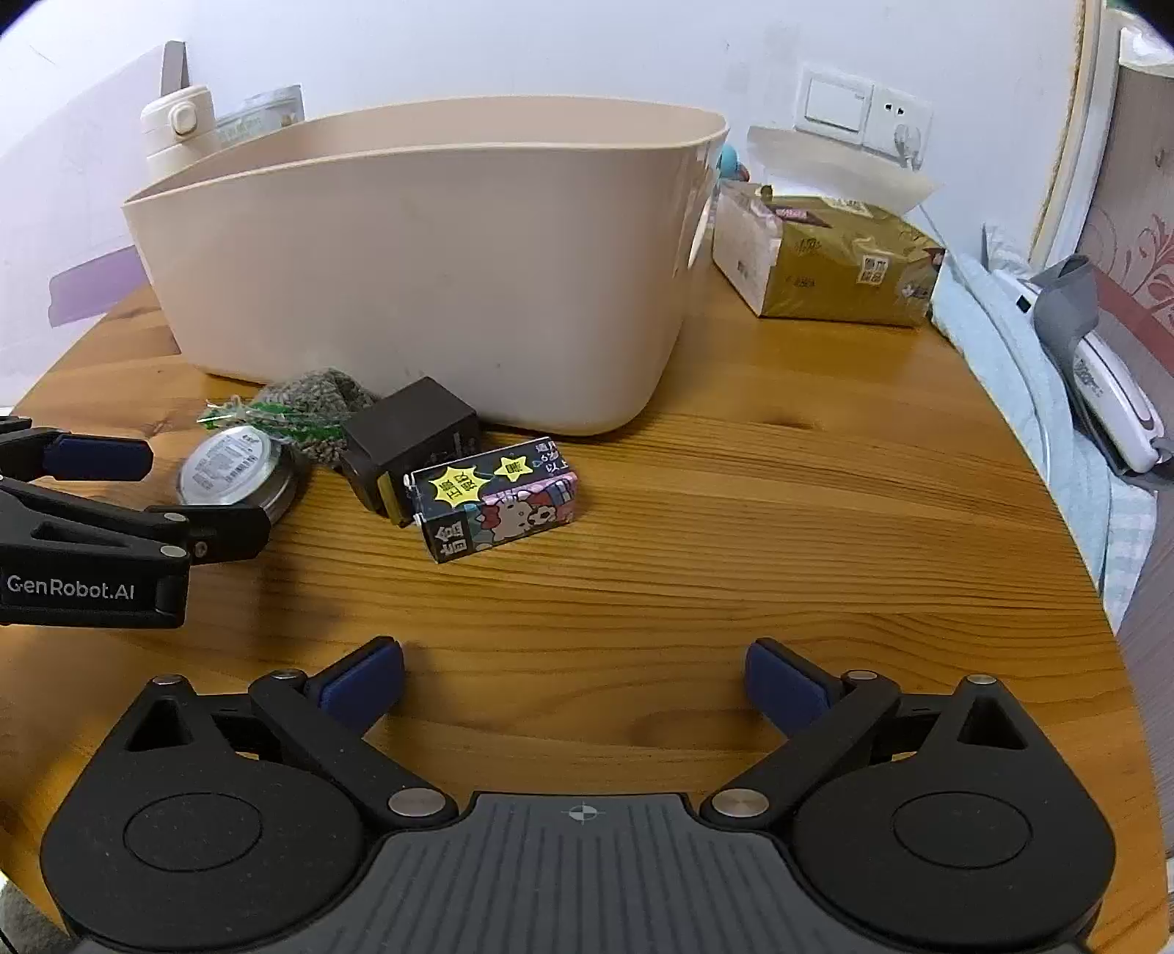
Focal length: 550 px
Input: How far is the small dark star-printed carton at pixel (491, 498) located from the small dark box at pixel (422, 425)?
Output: Around 0.037 m
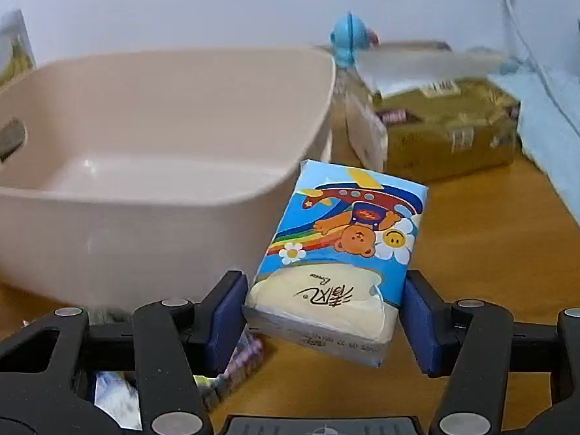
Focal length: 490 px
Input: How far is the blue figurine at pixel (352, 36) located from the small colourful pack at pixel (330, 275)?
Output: Around 0.514 m
